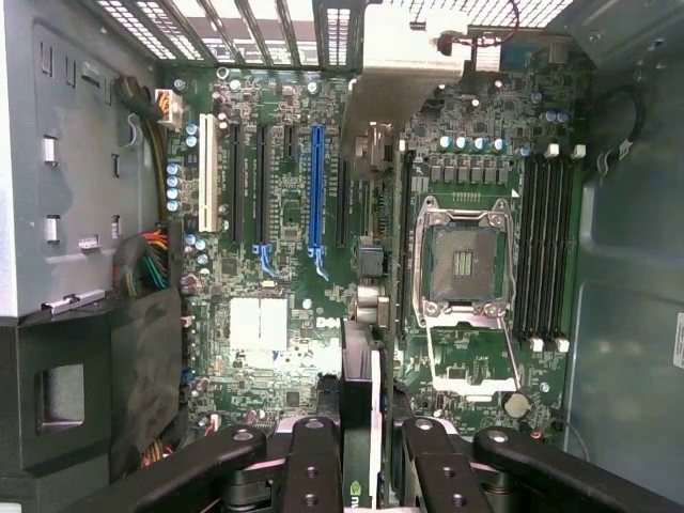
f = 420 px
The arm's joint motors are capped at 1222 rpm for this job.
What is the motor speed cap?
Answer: The joint motors are capped at 1222 rpm.
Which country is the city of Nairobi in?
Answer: Nairobi is in Kenya.
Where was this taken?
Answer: It was taken inside an open desktop computer case.
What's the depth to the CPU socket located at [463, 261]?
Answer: 12.9in
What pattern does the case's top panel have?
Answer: Rows of small vent holes
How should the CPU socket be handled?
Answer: Avoid touching its delicate contacts
